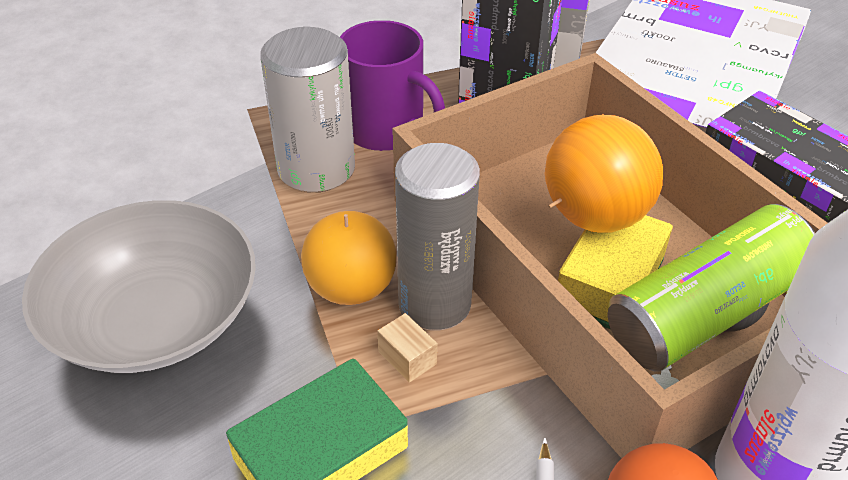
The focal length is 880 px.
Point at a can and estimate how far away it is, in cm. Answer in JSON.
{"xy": [309, 107], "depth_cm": 66.4}
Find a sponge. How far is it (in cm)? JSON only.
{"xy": [322, 430], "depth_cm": 53.1}
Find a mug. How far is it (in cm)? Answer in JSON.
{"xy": [386, 85], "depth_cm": 72.1}
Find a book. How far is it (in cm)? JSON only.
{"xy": [705, 51], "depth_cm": 84.4}
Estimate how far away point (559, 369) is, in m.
0.581
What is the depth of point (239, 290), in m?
0.621
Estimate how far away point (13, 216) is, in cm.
174.5
